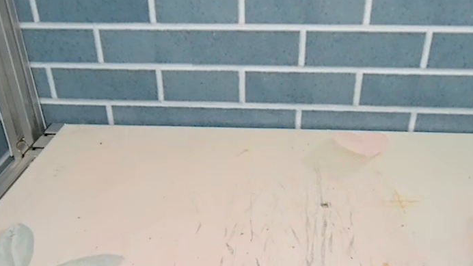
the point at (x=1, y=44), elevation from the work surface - 78 millimetres
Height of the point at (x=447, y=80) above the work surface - 36 millimetres
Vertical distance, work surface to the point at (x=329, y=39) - 75 millimetres
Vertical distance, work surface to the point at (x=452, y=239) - 0 millimetres
